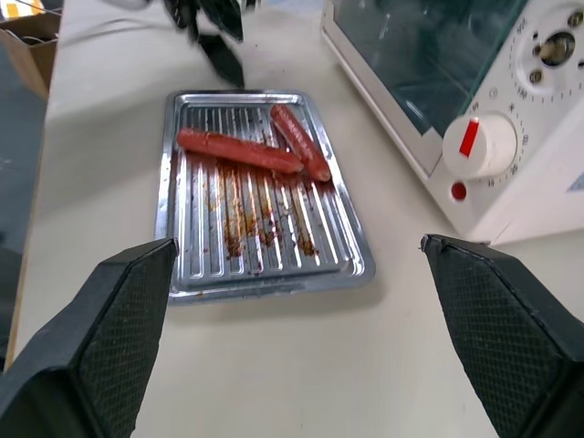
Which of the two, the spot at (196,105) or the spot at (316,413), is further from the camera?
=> the spot at (196,105)
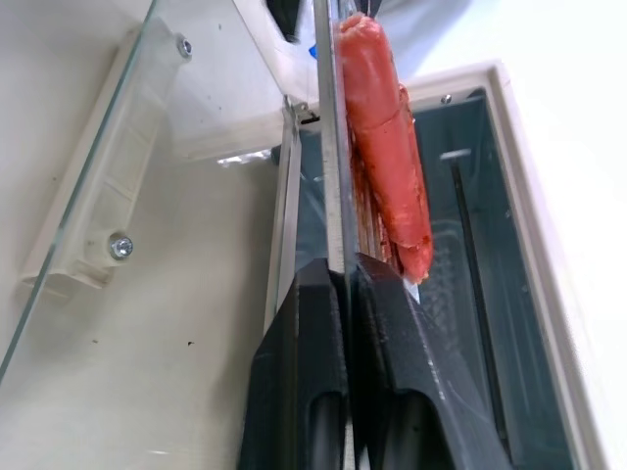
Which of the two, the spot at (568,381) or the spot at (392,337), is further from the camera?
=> the spot at (568,381)
